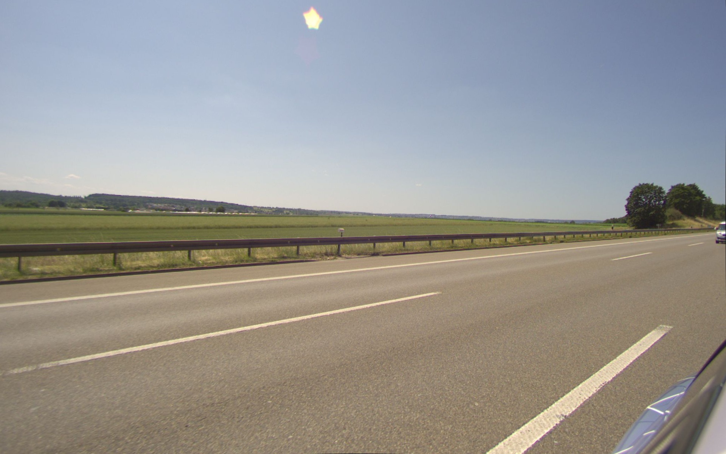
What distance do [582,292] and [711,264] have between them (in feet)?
33.2

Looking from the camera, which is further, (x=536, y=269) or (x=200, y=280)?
(x=536, y=269)

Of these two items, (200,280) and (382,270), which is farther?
(382,270)

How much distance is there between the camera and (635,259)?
15.8 m

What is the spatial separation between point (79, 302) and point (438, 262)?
34.6 ft

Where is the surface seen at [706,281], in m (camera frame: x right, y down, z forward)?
(9.09, 1.48, 9.79)

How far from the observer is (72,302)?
6.78 metres

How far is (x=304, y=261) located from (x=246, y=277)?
12.5 feet

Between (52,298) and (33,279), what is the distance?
2547 mm

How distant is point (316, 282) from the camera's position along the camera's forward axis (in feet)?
30.4

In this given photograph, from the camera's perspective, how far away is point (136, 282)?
29.4 feet

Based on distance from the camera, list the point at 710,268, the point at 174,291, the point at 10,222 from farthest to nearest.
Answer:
the point at 10,222
the point at 710,268
the point at 174,291

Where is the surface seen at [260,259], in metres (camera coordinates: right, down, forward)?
(-3.36, 1.22, 12.93)

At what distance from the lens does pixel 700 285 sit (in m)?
9.13

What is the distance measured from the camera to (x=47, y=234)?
4359 cm

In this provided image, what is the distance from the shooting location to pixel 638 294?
7.91 meters

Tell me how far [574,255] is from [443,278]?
10.2 meters

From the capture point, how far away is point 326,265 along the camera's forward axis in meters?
12.9

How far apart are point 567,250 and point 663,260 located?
5622mm

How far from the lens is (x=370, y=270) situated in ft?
37.8

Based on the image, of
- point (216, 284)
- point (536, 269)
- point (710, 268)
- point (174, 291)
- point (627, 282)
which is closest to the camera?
point (174, 291)

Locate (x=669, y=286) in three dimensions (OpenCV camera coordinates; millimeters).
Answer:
(7354, 1459, 8868)

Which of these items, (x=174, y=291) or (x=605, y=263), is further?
(x=605, y=263)
